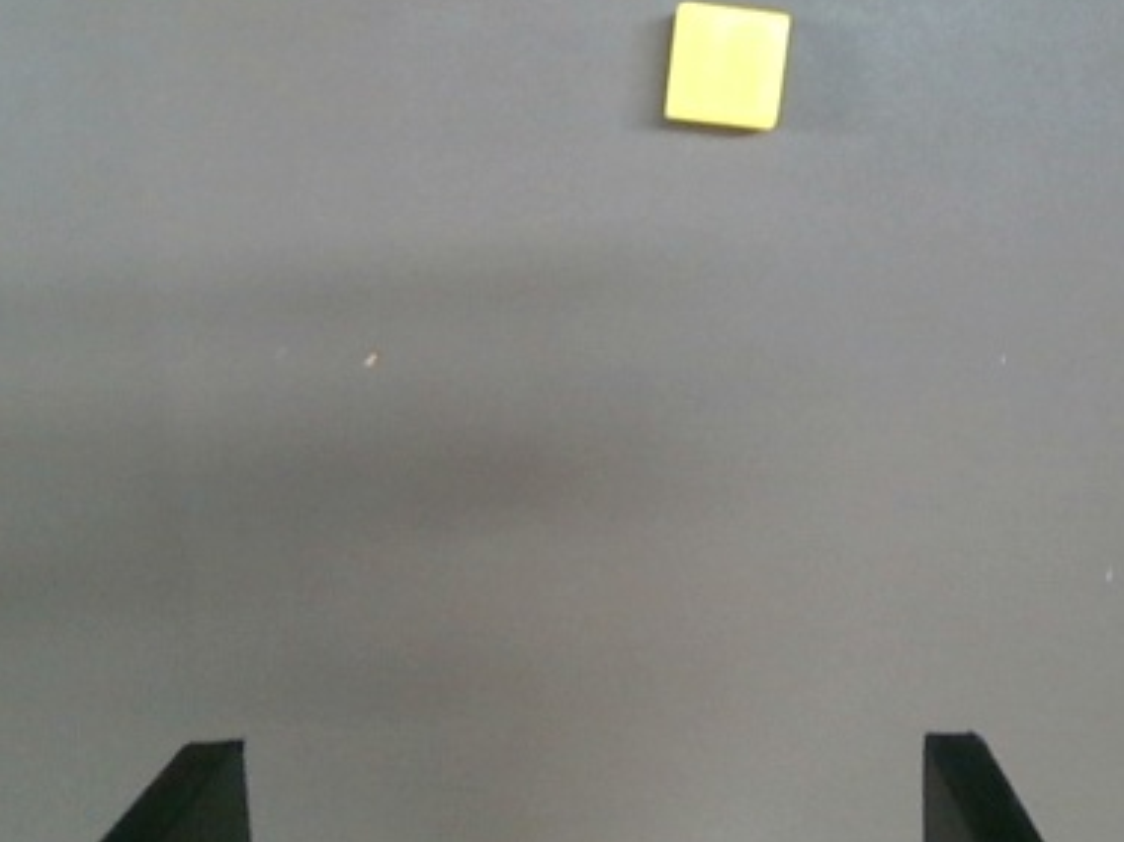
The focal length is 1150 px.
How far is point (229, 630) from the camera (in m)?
0.598
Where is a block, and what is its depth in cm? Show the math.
Location: (731, 66)
Edges: (719, 129), (733, 5)
Size in pixels = √((733 − 719)² + (129 − 5)²) = 125 px
Physical size ≈ 5.5 cm
Distance from the camera = focal length × physical size ÷ size in pixels = 1150 × 5.5 ÷ 125 = 50.6 cm
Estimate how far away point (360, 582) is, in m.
0.591
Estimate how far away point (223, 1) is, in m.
0.537
